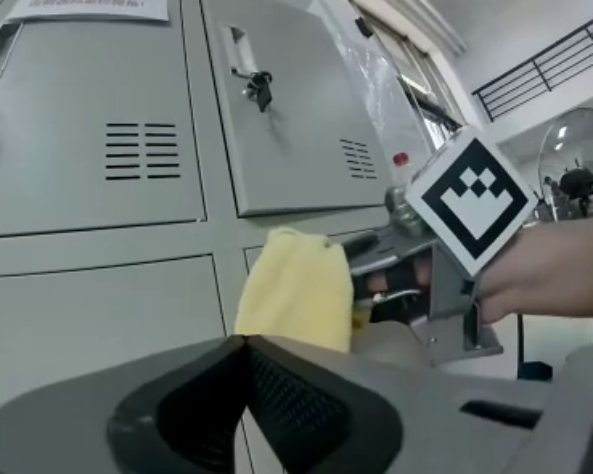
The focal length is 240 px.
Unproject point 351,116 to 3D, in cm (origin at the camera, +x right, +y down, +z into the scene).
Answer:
(9.4, -19.1, 37.0)

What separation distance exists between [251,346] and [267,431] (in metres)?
0.040

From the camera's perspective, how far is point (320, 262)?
180 millimetres

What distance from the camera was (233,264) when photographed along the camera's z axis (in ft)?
0.694

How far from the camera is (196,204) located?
20.1cm

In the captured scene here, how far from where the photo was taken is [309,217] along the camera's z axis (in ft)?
0.905

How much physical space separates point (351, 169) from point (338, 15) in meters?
2.068

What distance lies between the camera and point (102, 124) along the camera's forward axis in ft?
0.516

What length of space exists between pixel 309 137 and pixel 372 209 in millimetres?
136

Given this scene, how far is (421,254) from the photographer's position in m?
0.162

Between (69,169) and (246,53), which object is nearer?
(69,169)

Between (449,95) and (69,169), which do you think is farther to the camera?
(449,95)

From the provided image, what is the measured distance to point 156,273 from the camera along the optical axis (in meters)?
0.169

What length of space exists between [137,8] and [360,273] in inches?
15.54

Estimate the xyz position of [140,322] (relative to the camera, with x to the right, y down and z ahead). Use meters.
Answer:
(-0.115, 0.068, 0.155)

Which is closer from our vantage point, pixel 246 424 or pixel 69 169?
pixel 69 169

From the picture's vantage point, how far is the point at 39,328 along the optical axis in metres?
0.107

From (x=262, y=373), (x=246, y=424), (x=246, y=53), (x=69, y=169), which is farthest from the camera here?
(x=246, y=53)

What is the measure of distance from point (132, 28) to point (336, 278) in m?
0.351

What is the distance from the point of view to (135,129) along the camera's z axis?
0.176 metres

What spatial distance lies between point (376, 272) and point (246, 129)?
184 millimetres

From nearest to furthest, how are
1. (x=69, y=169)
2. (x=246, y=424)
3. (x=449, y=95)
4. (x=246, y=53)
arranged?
1. (x=69, y=169)
2. (x=246, y=424)
3. (x=246, y=53)
4. (x=449, y=95)

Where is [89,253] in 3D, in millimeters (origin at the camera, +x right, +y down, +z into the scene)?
(-153, 15, 140)
